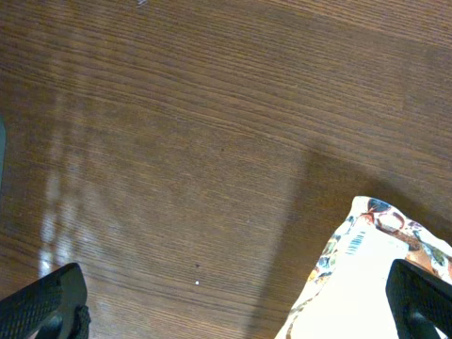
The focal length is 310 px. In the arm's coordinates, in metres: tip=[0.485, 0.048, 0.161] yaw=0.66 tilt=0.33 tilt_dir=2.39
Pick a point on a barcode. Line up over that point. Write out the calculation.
Barcode: pixel (355, 243)
Where the gripper would land: (248, 184)
Gap right in the picture ≈ 0.087 m
Gap up in the picture ≈ -0.044 m
Picture right, in the arm's axes = (cos(yaw), sin(yaw)) = (cos(0.66), sin(0.66)) = (0.790, 0.613)
Picture up, in the arm's axes = (-sin(yaw), cos(yaw)) = (-0.613, 0.790)
Move = gap right × picture right + gap up × picture up = 0.087 × (0.790, 0.613) + (-0.044) × (-0.613, 0.790) = (0.096, 0.019) m
New position = tip + move = (0.485, 0.048) + (0.096, 0.019) = (0.581, 0.067) m
Length of the move = √(0.096² + 0.019²) = 0.098 m
Lined up already (within 0.02 m)? 0.098 ≥ 0.02, so no
